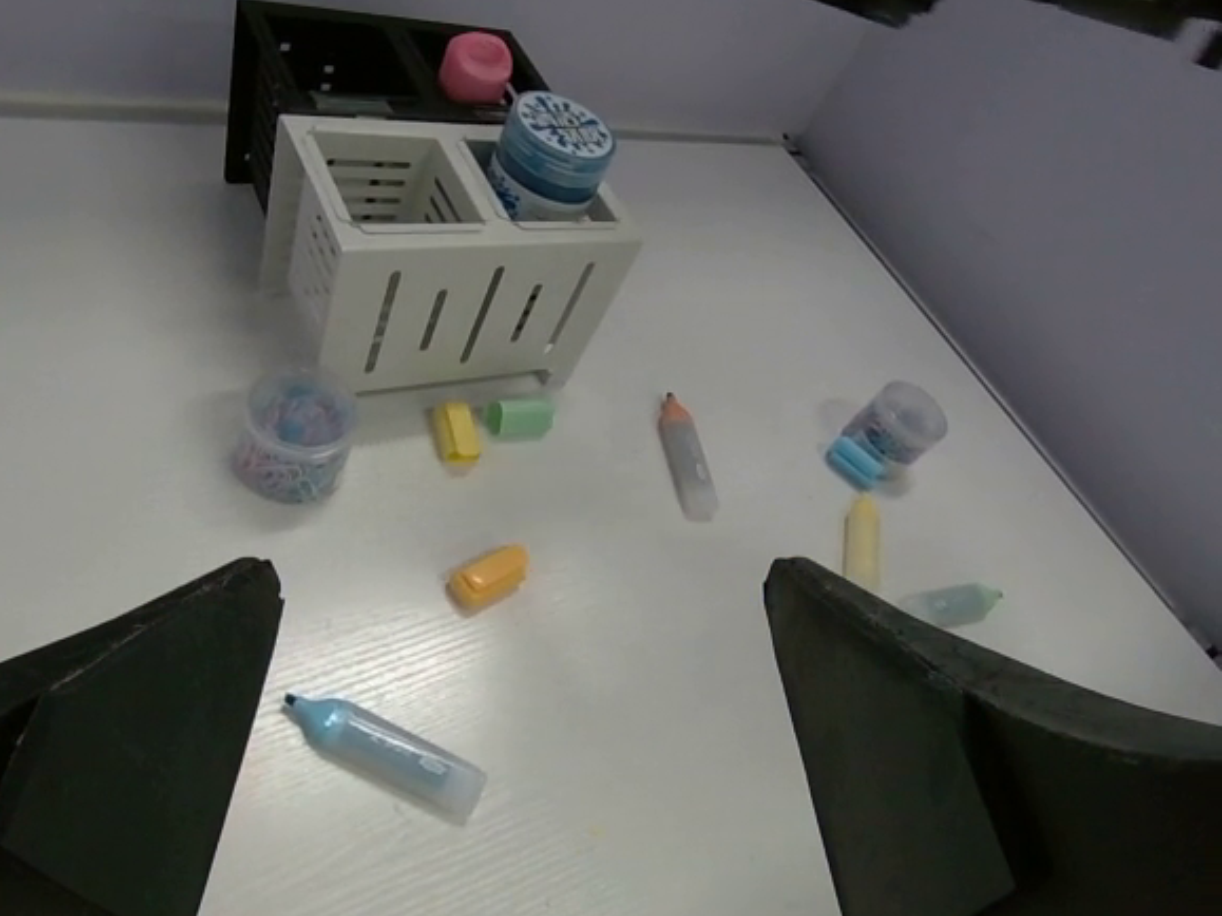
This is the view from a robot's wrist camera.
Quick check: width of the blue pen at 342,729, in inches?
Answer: roughly 1.0 in
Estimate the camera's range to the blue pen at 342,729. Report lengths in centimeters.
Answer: It's roughly 38.3 cm from the lens.
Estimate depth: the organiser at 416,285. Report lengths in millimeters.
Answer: 435 mm or so.
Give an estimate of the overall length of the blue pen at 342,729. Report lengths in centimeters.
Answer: About 10.1 cm.
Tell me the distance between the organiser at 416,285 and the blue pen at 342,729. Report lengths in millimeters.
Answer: Roughly 226 mm in a straight line.
